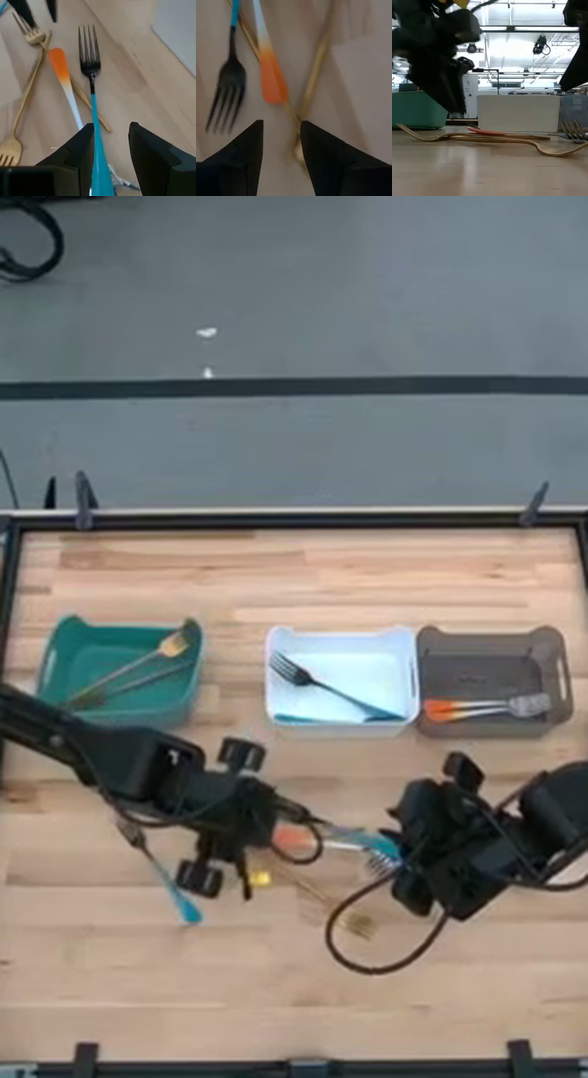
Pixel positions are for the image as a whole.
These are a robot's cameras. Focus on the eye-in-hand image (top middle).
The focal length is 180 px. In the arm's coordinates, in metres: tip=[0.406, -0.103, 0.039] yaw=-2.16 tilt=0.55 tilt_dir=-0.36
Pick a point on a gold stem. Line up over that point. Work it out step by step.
Gold stem: pixel (314, 82)
Spot straight below the gripper: (287, 131)
Error right in the image ≈ 0.024 m
Error up in the image ≈ 0.041 m
Image right, in the arm's axes = (cos(yaw), sin(yaw)) = (cos(-2.16), sin(-2.16)) = (-0.556, -0.831)
Image up, in the arm's axes = (-sin(yaw), cos(yaw)) = (0.831, -0.556)
Move = error right × image right + error up × image up = 0.024 × (-0.556, -0.831) + 0.041 × (0.831, -0.556) = (0.021, -0.043) m
Goal = tip + move = (0.406, -0.103) + (0.021, -0.043) = (0.427, -0.146) m
Distance to move = √(0.021² + (-0.043)²) = 0.048 m
Lined up to begin with (within 0.02 m)? 0.048 ≥ 0.02, so no
